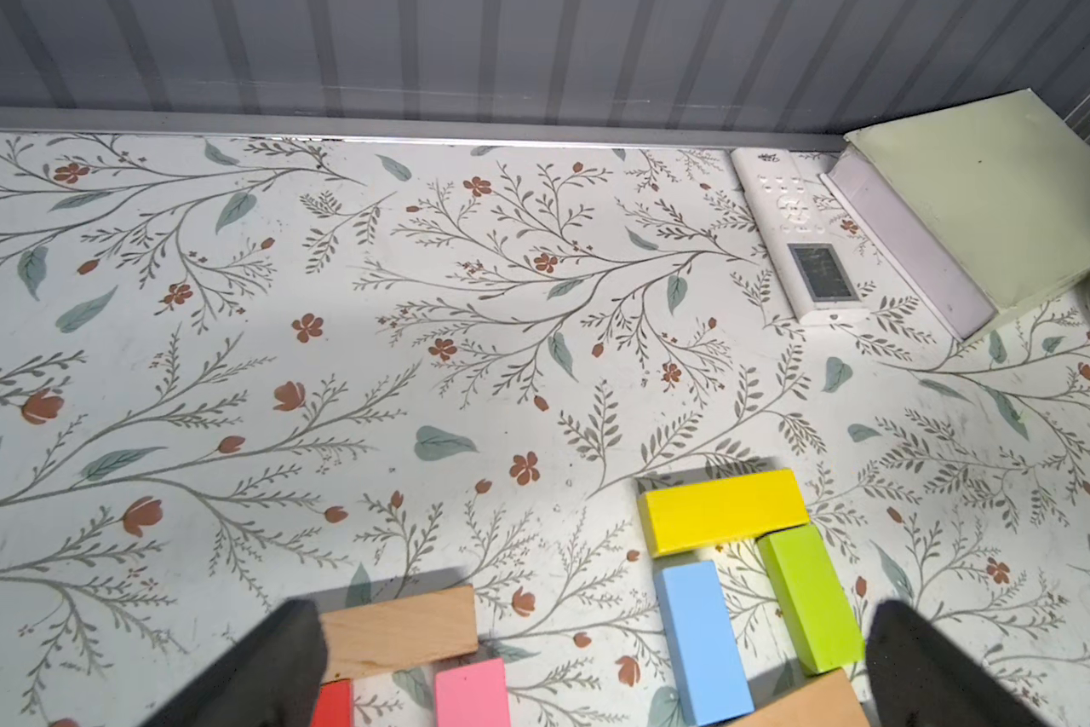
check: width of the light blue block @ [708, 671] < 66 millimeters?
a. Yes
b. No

a

